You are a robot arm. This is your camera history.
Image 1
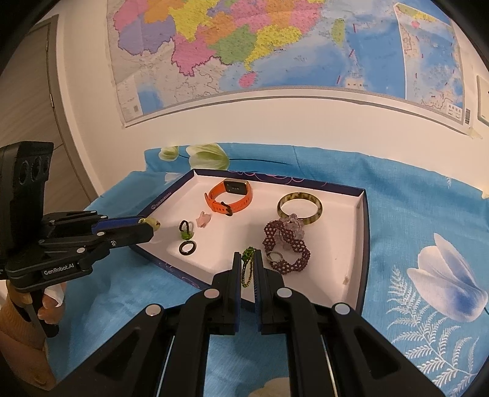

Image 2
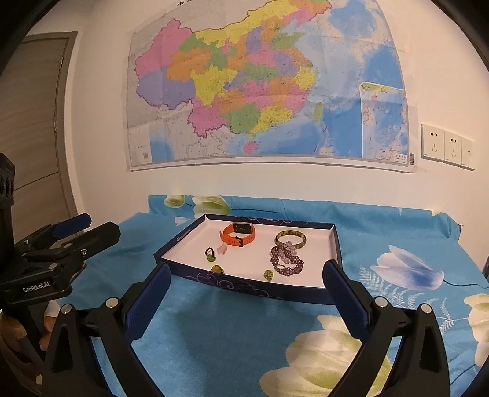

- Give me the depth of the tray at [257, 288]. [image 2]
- about 23.2 centimetres
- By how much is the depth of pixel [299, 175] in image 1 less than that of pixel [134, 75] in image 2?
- 15.2 centimetres
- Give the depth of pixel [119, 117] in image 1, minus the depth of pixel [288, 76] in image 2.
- 16.3 centimetres
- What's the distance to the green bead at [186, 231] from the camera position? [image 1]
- about 24.1 centimetres
